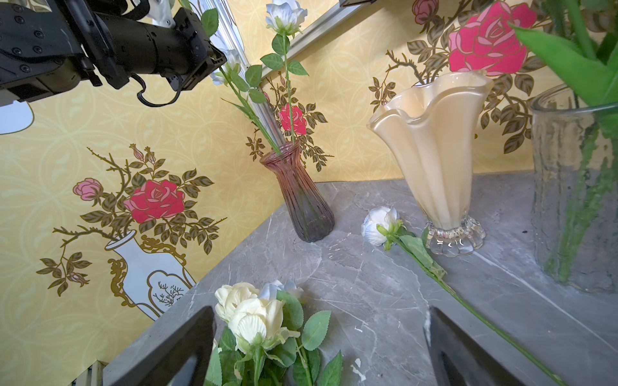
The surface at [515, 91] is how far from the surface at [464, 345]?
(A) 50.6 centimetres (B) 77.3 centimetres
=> A
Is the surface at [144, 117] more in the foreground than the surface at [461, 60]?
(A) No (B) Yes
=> A
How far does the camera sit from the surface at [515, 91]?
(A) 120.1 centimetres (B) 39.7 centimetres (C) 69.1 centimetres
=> B
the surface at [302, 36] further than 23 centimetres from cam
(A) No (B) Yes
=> B
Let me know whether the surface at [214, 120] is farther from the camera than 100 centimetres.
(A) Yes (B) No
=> B
